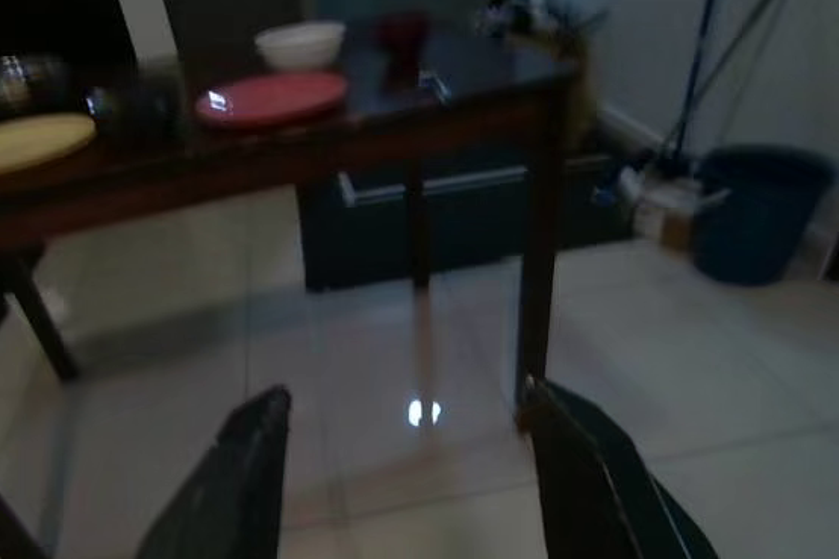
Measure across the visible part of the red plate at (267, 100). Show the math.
Actual size ≈ 19.7 cm
Edge pixels: (196, 111), (346, 89)
Size in pixels = √((346 - 196)² + (111 - 89)²) = 152 px
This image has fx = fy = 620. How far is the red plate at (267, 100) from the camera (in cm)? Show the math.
Distance = focal length · actual size / size in pixels = 620 · 19.7 / 152 = 80.4 cm
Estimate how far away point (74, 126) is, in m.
0.828
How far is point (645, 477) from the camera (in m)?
0.077
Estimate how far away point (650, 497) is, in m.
0.074
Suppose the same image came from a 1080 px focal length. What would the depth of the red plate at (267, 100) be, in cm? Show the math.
Distance = focal length · actual size / size in pixels = 1080 · 19.7 / 152 = 140.0 cm
